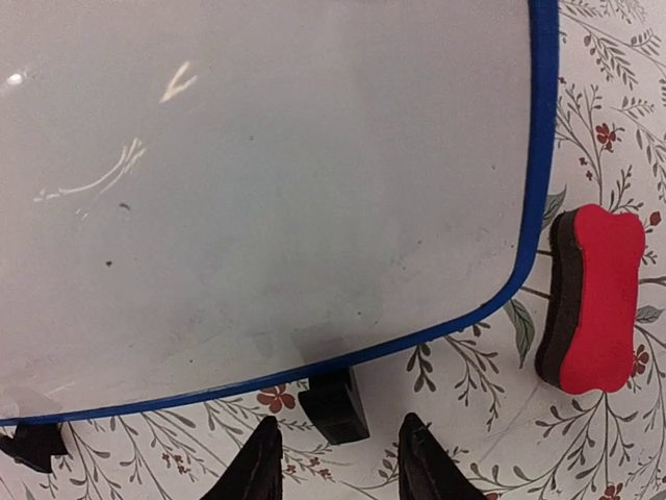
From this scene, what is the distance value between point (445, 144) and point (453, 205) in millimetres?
14

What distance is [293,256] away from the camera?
0.066m

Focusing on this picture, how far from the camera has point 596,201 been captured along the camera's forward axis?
0.406ft

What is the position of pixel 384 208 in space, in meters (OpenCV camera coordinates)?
(0.009, -0.007, 0.062)

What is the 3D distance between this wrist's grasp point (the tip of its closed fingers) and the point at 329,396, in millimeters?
12

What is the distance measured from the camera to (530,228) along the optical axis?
0.072m

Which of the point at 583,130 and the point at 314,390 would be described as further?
the point at 583,130

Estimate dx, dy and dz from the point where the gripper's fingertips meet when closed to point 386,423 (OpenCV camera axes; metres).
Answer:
(0.018, 0.013, 0.026)

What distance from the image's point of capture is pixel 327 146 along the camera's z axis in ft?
0.171

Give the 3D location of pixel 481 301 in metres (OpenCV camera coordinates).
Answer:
(0.039, 0.014, 0.089)

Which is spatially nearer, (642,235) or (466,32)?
(466,32)

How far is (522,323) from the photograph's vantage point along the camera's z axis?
0.397ft

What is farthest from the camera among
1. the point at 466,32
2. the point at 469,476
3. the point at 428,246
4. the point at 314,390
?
the point at 469,476

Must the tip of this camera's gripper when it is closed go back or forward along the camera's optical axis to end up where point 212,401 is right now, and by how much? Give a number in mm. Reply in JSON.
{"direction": "forward", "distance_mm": 29}

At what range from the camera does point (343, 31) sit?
0.041 m

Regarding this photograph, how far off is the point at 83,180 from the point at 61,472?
178 mm

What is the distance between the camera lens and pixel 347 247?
6.7 cm

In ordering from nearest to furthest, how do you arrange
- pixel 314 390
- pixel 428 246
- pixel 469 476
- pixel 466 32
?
pixel 466 32 → pixel 428 246 → pixel 314 390 → pixel 469 476

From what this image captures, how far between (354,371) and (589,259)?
9.4 cm

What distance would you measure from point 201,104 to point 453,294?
0.227ft

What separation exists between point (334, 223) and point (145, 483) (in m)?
0.151

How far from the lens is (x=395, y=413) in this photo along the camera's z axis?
120 millimetres

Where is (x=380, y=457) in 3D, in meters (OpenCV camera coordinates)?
(0.017, 0.080, 0.119)

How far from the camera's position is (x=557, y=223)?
4.86 inches

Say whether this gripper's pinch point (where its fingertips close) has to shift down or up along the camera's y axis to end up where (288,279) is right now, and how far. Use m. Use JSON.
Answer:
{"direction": "up", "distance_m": 0.046}

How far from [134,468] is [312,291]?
0.433ft

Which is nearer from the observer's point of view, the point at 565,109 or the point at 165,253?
the point at 165,253
